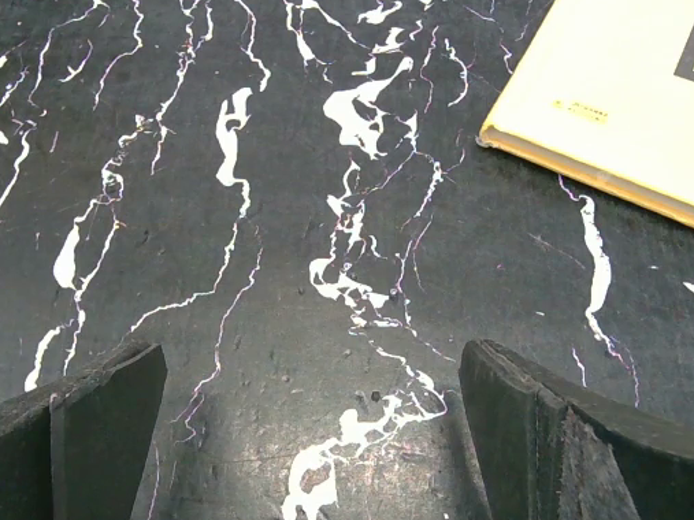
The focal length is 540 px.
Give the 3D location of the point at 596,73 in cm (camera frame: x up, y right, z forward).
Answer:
(7.5, 9.9, 22.1)

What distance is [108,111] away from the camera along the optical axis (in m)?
0.236

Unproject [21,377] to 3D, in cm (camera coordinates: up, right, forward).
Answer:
(-4.1, -11.4, 18.1)

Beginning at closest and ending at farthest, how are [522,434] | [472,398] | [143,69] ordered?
1. [522,434]
2. [472,398]
3. [143,69]

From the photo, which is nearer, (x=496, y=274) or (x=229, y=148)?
(x=496, y=274)

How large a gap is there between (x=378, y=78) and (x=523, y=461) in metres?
0.180

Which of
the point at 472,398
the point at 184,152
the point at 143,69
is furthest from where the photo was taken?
the point at 143,69

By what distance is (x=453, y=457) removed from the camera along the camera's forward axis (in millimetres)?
168

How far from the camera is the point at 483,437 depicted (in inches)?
5.59

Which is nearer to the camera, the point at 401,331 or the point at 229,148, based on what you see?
the point at 401,331

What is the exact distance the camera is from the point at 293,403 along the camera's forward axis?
0.176 metres

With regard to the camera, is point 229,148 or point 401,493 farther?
point 229,148

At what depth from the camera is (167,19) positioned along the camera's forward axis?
263mm

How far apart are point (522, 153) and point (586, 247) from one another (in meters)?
0.044

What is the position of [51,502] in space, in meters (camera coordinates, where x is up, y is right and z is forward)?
(-0.039, -0.048, 0.083)

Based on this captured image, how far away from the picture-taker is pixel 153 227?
0.208 meters

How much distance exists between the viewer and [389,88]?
0.785 feet

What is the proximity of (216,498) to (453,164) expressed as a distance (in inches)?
5.94

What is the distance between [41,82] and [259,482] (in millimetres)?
207

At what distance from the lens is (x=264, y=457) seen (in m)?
0.168

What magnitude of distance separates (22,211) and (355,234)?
135 mm

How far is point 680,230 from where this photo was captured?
204 mm

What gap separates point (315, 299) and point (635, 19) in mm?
180
